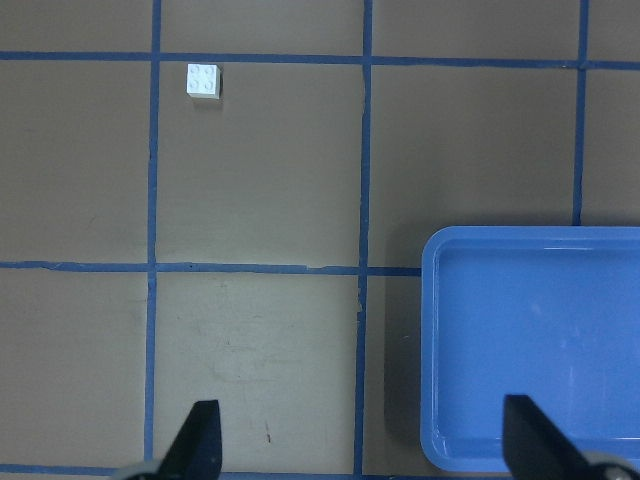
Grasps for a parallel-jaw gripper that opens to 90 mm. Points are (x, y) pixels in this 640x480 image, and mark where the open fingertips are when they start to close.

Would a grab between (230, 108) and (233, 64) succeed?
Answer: No

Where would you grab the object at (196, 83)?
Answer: [[182, 83], [229, 84]]

